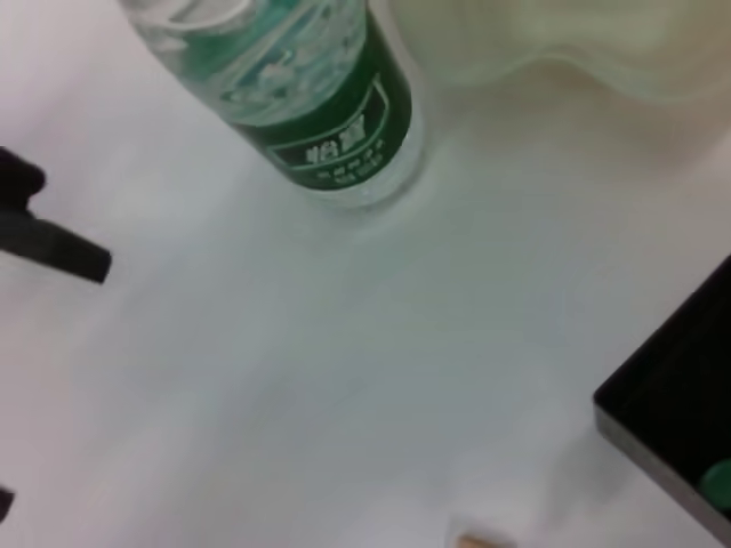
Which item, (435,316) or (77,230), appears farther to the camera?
(77,230)

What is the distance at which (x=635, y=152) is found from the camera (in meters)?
0.253

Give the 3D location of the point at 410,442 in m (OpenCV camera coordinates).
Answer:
(0.014, 0.061, 0.252)

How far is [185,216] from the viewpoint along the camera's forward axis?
30.7 centimetres

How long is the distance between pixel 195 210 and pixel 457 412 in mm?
146

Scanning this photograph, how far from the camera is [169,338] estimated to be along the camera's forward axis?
0.294 m

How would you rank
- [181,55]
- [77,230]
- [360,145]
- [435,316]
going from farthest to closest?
1. [77,230]
2. [435,316]
3. [360,145]
4. [181,55]

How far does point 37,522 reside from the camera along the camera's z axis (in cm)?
29.2

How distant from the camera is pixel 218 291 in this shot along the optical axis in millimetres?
293

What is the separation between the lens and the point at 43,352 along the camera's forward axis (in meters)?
0.313

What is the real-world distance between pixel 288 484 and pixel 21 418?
0.433 feet

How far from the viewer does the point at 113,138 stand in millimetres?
331

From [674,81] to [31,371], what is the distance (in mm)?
290

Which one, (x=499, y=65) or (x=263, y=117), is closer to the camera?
(x=263, y=117)

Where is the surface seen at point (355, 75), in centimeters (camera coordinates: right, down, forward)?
(-0.5, -5.9, 20.5)

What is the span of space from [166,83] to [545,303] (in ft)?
0.673

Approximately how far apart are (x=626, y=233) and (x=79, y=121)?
25.8 cm

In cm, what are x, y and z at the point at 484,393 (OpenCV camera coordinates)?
(4.0, 4.2, 24.8)

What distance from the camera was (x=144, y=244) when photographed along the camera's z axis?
31.0 cm

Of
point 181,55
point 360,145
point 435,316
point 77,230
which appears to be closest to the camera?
point 181,55

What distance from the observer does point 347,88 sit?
0.674 feet

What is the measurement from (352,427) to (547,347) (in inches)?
3.07
